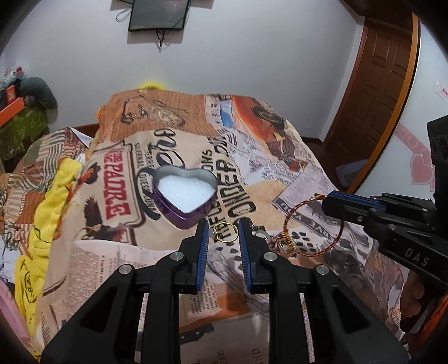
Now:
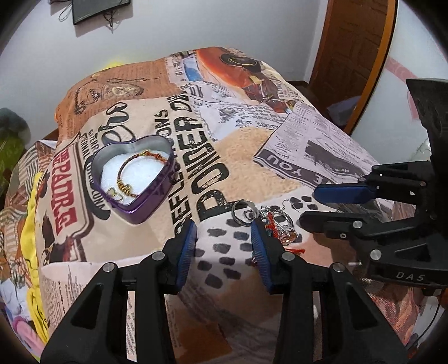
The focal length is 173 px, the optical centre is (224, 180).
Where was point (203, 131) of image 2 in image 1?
[236, 175]
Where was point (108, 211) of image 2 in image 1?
[159, 215]
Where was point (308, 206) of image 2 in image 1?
[303, 238]
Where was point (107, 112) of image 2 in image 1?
[155, 134]
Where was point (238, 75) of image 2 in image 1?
[265, 129]
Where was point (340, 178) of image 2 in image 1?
[329, 226]
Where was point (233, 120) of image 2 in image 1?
[259, 172]
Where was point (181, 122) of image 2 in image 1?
[221, 163]
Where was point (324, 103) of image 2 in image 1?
[335, 162]
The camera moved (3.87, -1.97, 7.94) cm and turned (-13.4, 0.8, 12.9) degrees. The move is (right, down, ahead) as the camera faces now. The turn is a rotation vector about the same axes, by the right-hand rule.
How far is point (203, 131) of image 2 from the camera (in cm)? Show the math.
In image 1: (236, 175)
Lens distortion: small
Corrected for the turn = (236, 175) rotated by (13.4, -0.8, -12.9) degrees = (228, 131)
Parallax in x = 228 - 203 = 25 px
Pixels from centre = 228 - 224 = 4 px
Depth = (focal length · move right - pixels from centre · move ahead) / parallax = (173 · 3.87 - 4 · 7.94) / 25 = (669.51 - 31.76) / 25 = 637.75 / 25 = 25.5 cm
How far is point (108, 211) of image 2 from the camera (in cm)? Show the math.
In image 1: (159, 215)
Lens distortion: too large to triangulate
Estimated depth ≈ 15.7 cm
